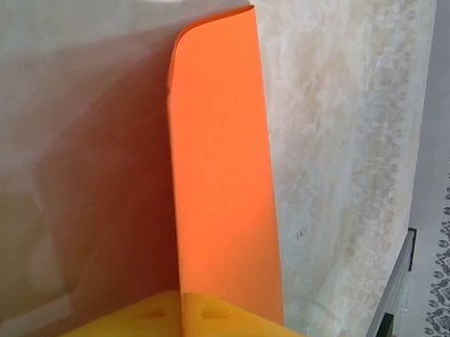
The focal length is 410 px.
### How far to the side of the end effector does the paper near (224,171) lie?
1.2 centimeters right

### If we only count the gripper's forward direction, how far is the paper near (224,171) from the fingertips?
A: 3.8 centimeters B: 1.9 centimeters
A

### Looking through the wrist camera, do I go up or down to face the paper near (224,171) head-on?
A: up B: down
A

